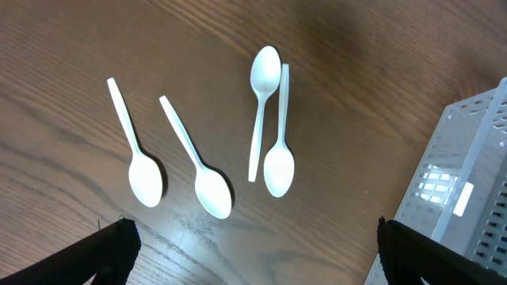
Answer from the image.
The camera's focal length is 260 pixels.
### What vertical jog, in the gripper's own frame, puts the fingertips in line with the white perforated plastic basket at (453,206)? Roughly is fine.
down: 9 centimeters

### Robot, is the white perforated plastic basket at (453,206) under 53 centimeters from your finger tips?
yes

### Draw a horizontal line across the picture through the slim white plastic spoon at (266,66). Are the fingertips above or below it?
below

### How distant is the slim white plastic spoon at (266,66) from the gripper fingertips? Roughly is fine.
around 26 centimeters

